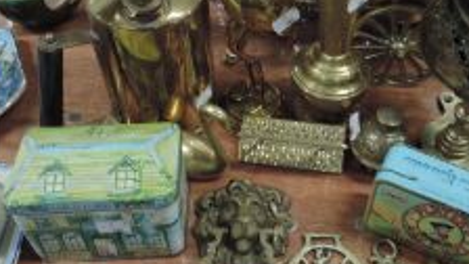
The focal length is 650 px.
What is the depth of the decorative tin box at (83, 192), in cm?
62.1
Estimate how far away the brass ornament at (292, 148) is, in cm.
77.2
